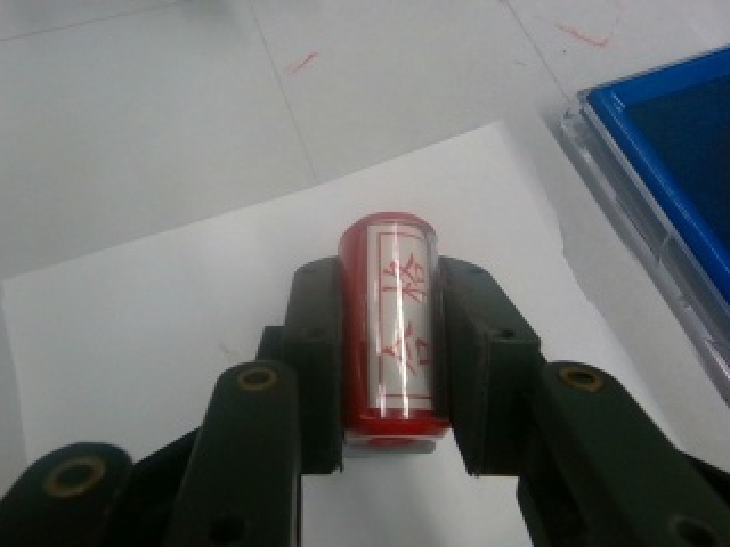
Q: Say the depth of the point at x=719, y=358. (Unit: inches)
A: Approx. 5.4 in
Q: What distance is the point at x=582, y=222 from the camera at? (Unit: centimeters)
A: Approx. 15.5 cm
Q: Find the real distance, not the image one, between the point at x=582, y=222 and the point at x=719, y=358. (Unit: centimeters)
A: Approx. 5.2 cm
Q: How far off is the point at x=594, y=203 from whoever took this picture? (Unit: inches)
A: Approx. 6.2 in
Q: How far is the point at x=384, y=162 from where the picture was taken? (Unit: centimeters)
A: Approx. 15.0 cm
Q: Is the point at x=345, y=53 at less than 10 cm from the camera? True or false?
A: False
